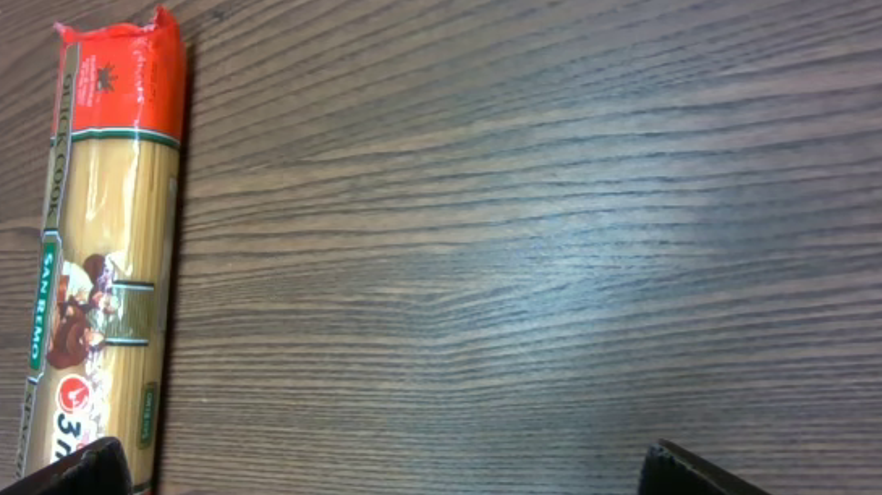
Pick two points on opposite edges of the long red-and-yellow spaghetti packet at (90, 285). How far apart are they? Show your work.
True size: about 7.1 cm
Endpoints: (38, 281), (167, 292)
Apparent size = sqrt((167 - 38)^2 + (292 - 281)^2) = 129 px
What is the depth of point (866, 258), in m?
0.18
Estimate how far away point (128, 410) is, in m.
0.26
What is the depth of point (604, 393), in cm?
20.5
